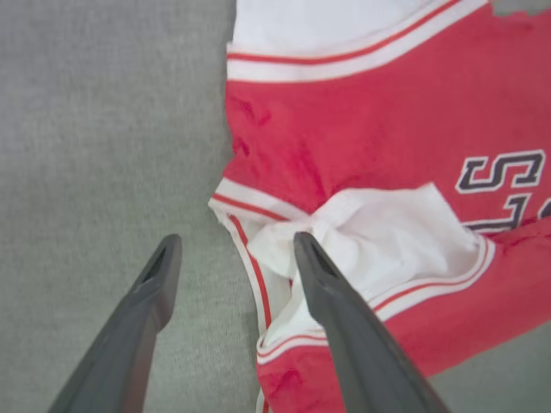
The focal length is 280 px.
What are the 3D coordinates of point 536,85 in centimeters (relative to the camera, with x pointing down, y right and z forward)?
(-8.9, 19.1, 21.6)

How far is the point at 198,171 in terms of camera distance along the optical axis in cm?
17.4

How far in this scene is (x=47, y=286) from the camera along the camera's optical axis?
16.0cm

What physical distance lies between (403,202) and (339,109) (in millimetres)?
72

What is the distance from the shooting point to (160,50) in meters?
0.17

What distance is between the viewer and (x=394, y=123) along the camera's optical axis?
190mm

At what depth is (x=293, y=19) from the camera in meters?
0.18

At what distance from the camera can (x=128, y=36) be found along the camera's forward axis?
0.17 metres

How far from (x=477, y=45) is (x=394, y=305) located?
0.625ft

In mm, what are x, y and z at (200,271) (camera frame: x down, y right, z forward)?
(41, -49, 177)

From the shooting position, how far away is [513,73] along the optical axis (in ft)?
0.70

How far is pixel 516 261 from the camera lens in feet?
0.70

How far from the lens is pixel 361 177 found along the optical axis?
0.610 ft

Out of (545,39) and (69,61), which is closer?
(69,61)

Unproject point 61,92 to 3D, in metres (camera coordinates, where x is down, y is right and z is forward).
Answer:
(-0.073, -0.136, 0.159)

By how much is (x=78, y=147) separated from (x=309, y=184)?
14.7 centimetres

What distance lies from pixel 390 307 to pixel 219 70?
187 millimetres

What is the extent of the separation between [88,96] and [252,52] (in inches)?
4.24

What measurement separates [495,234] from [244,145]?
0.19m
